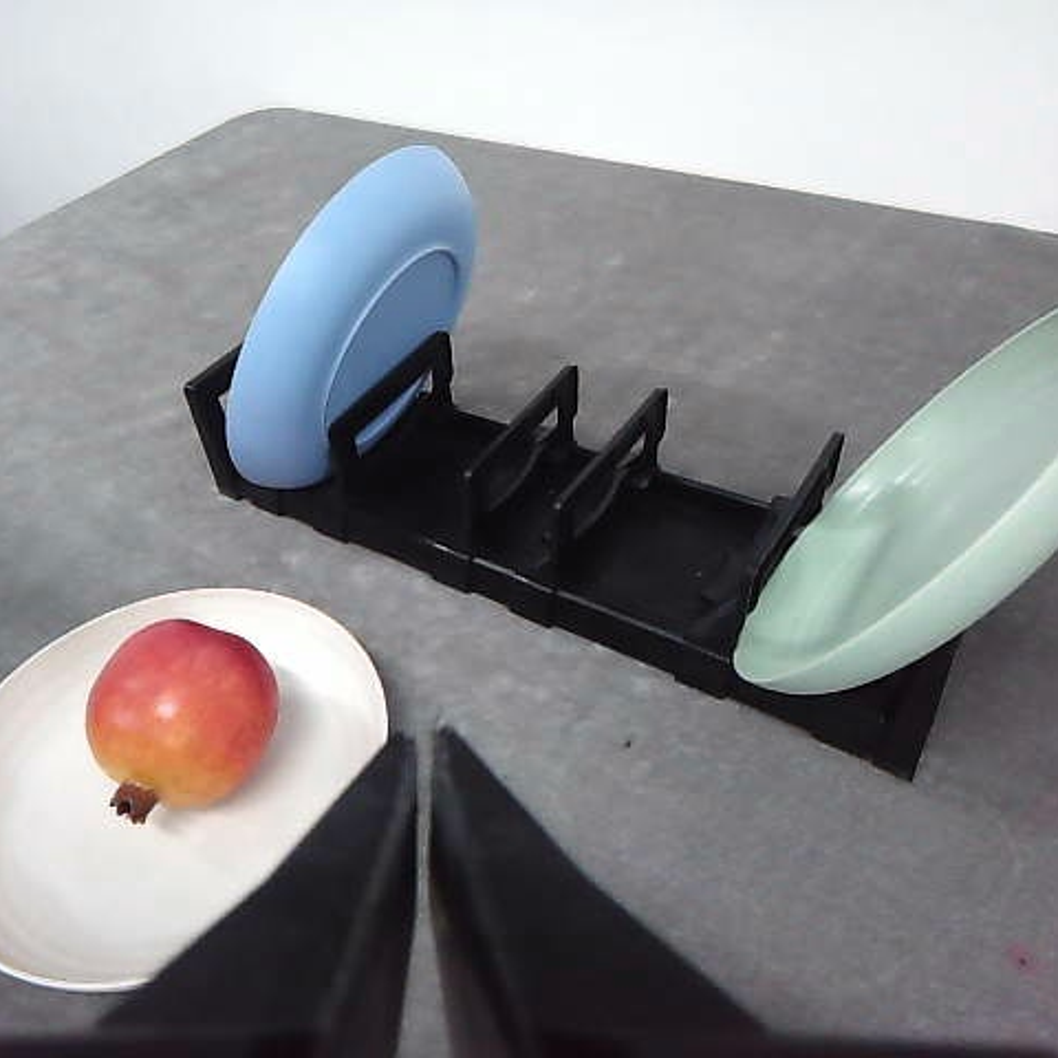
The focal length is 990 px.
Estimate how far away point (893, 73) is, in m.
0.70
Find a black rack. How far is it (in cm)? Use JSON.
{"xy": [624, 552], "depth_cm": 51.7}
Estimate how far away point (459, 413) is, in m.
0.60
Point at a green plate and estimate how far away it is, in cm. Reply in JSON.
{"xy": [970, 538], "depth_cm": 30.6}
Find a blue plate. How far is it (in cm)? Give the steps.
Location: (373, 276)
Edge pixels: (230, 452), (461, 181)
Size in the image = sqrt((461 - 230)^2 + (452 - 181)^2) = 356 px
Physical size ≈ 18.1 cm
Depth = focal length * physical size / size in the image = 990 * 18.1 / 356 = 50.3 cm
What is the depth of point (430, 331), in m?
0.56
